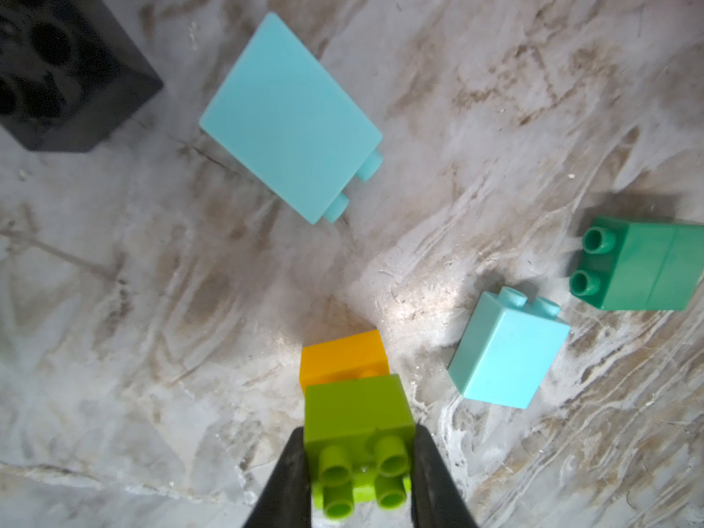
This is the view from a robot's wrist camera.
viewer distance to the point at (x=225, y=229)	10.2 cm
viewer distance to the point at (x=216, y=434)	12.8 cm
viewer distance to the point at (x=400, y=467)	8.0 cm
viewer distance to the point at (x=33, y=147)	7.4 cm
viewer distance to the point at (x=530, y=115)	10.0 cm
